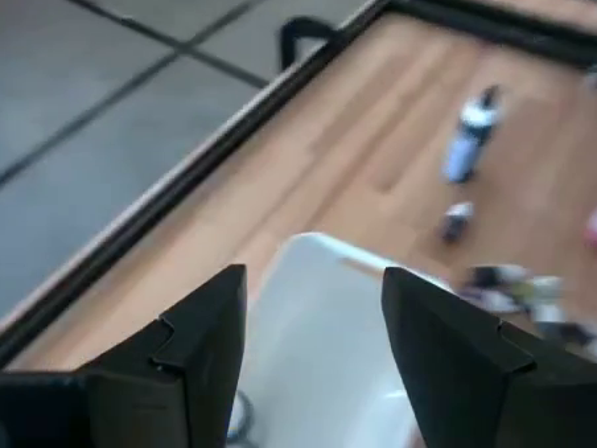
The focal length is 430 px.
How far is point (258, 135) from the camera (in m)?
0.544
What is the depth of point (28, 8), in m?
2.578
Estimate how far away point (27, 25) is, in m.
2.455
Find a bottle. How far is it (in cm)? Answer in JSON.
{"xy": [481, 111], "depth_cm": 40.9}
